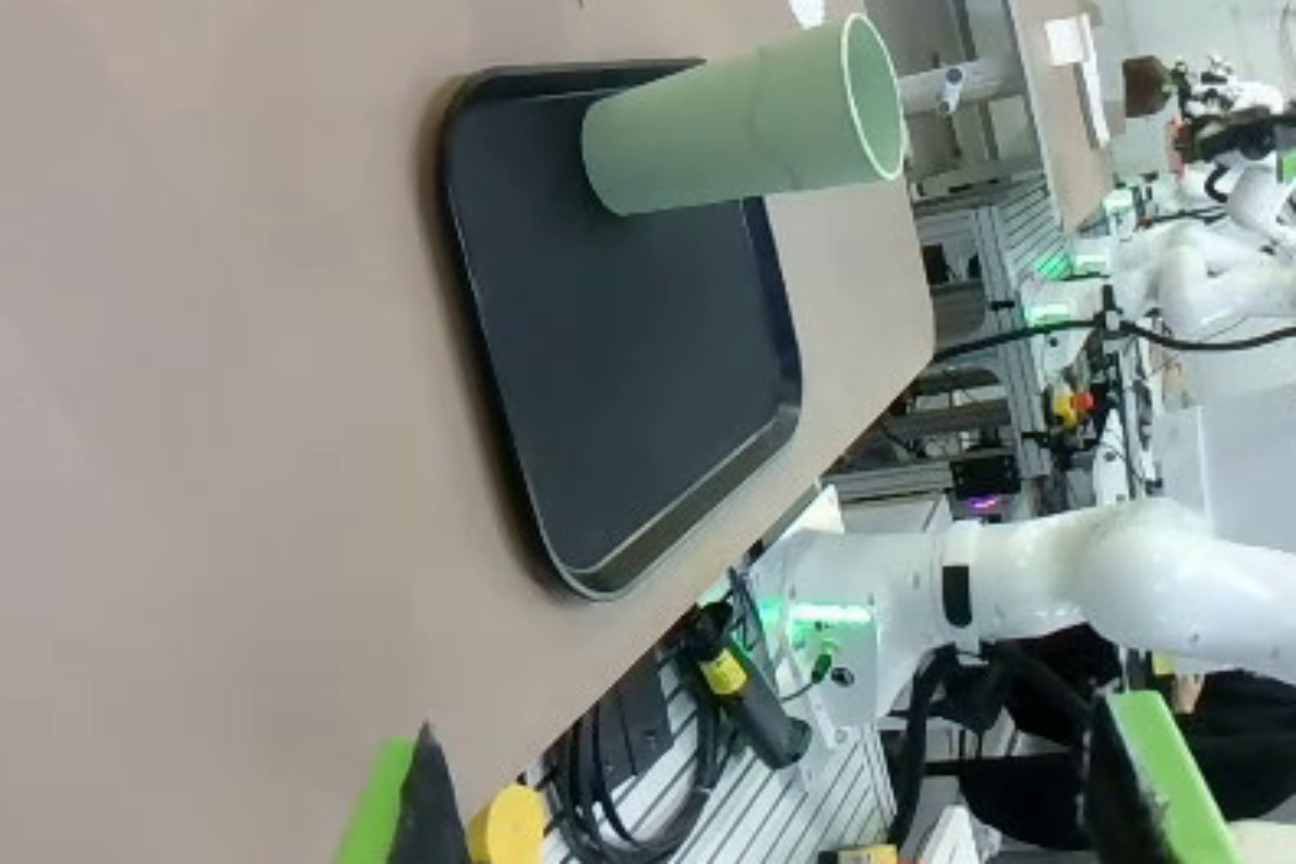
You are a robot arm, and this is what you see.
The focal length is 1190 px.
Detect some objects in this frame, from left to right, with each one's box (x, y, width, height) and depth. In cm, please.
black tray: [435, 62, 367, 537]; 64.6 cm
light green cup: [583, 13, 324, 203]; 55.9 cm

